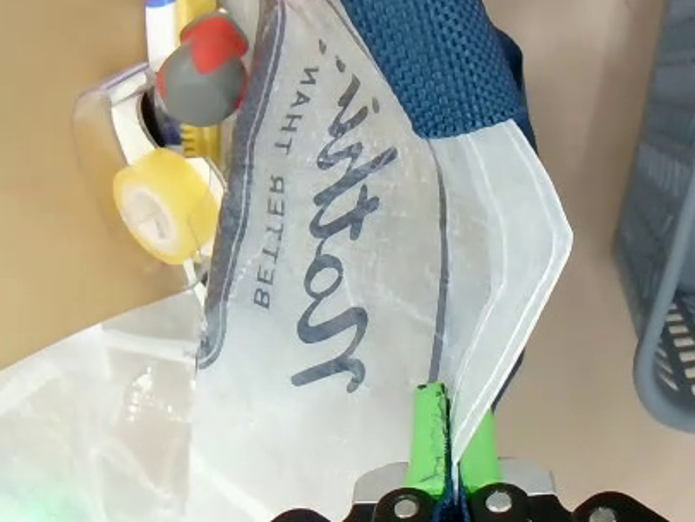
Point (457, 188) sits 12 cm from the camera.
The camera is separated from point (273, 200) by 16 cm.
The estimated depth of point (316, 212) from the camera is 15 cm.
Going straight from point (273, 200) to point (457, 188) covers 5 cm.
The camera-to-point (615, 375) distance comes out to 31 cm.
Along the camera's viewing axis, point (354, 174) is 14 cm out.
